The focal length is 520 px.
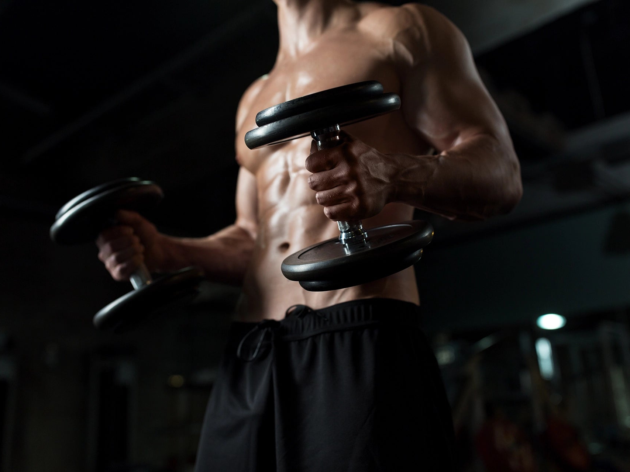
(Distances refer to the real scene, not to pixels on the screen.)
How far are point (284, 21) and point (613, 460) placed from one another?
575cm

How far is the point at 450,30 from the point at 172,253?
0.74m

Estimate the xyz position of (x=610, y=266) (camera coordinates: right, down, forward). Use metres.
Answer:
(3.46, 0.36, 6.05)

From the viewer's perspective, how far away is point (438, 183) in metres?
0.76

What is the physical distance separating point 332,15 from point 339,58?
0.73 feet

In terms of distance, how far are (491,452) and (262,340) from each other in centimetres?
405

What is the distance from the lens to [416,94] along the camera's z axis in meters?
0.97

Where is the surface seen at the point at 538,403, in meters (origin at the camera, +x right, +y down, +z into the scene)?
(2.21, 1.66, 5.12)

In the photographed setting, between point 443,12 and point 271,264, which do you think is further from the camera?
point 443,12

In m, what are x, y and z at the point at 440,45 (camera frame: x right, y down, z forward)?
(0.24, -0.36, 0.99)

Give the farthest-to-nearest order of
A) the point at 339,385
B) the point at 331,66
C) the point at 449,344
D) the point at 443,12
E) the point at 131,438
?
the point at 449,344 → the point at 131,438 → the point at 443,12 → the point at 331,66 → the point at 339,385

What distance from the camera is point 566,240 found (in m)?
6.49

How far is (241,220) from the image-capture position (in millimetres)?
1290

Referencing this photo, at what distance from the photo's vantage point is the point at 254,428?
0.89 m

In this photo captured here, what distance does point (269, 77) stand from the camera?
3.96 ft

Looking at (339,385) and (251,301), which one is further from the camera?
(251,301)

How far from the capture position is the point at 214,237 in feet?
4.01

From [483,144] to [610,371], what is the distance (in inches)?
220

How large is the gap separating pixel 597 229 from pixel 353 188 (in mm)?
6571

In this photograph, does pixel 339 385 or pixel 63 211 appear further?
pixel 63 211

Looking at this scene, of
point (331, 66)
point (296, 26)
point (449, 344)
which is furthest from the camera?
point (449, 344)

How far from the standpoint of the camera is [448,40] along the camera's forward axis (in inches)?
39.7

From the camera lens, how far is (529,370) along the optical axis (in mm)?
5358
